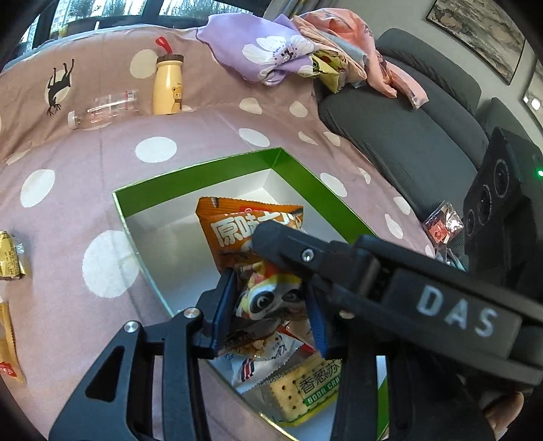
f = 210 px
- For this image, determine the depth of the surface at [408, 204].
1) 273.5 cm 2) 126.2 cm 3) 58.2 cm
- 3
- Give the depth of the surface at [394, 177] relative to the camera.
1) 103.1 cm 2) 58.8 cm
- 2
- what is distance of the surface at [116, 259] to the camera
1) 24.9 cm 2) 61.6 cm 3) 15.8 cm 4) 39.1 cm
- 3
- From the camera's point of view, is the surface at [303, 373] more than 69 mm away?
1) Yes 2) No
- 1
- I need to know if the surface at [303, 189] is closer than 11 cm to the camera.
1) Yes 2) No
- 2
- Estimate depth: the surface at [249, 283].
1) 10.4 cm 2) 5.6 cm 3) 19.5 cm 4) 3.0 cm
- 1
